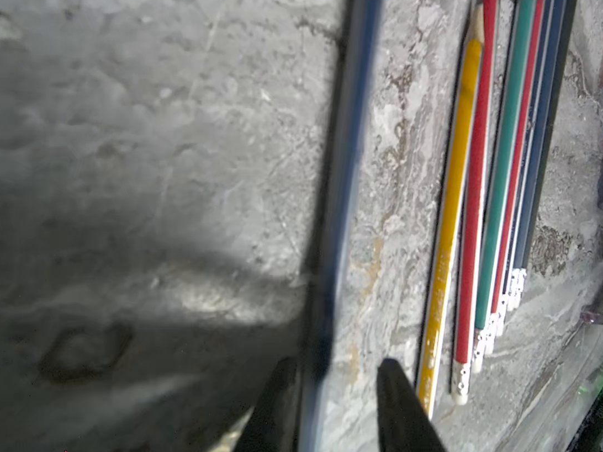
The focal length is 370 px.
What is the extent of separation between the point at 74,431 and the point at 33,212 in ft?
0.129

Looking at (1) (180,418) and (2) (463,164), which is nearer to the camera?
(1) (180,418)

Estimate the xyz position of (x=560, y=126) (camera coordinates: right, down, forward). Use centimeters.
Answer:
(13.8, -5.0, 17.8)

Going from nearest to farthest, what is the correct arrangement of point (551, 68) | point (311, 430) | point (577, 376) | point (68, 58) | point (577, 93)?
point (68, 58)
point (311, 430)
point (551, 68)
point (577, 93)
point (577, 376)

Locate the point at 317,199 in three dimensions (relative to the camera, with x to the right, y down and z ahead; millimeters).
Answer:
(5, -7, 98)

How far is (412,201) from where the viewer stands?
0.399 feet

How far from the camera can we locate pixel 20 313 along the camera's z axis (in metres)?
0.068

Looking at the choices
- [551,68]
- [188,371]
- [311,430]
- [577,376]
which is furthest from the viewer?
[577,376]

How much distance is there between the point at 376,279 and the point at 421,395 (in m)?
0.057

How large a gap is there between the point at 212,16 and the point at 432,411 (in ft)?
0.497

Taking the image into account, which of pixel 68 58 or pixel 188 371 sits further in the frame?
pixel 188 371

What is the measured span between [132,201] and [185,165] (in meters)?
0.011

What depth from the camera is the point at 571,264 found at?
23.1 centimetres

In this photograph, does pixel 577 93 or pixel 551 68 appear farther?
pixel 577 93

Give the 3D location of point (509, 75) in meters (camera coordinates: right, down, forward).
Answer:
(0.086, -0.058, 0.137)

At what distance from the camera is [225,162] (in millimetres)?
81

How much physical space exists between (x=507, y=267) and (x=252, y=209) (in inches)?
5.10

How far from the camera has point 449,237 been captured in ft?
0.435

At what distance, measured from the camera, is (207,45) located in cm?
7.3

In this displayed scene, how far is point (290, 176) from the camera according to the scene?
0.092 metres

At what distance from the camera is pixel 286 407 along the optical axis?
88 millimetres

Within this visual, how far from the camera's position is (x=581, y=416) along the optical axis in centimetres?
32.1

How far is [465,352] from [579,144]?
5.63 inches
